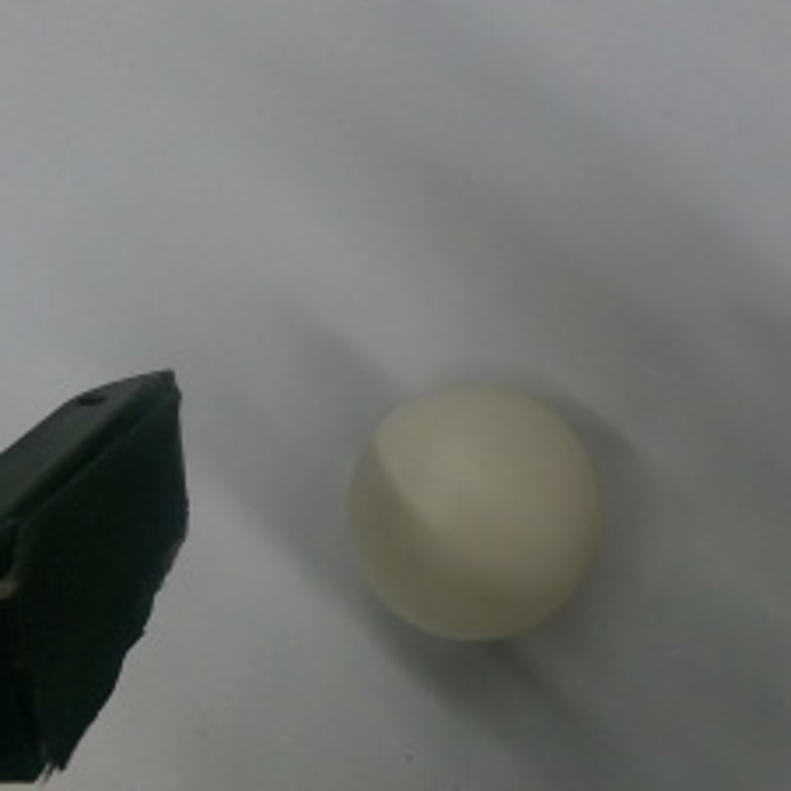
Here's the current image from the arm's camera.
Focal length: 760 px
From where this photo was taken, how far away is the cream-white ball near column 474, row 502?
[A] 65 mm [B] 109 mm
[B]

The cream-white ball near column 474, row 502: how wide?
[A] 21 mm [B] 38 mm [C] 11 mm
[B]

